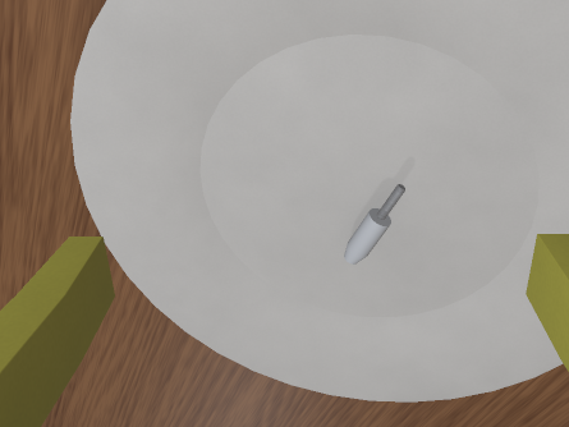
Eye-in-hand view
Using depth, how far is the plate at pixel x=366, y=93 from the plug at pixel x=371, y=229? (Unit: m)
0.057 metres.
Using depth, how far is the point at x=18, y=36 from the point at x=421, y=362? (Unit: m)
0.232 metres.
Using depth, how far is the point at x=127, y=398 from the point at x=202, y=211? (Unit: m)
0.176 metres.
Using depth, how far is the point at x=114, y=138 from the point at x=418, y=326? (Unit: m)
0.164 metres.
what's the gap in depth from the plate at pixel x=366, y=93 to the point at x=202, y=211
(Unit: m)
0.051 metres.
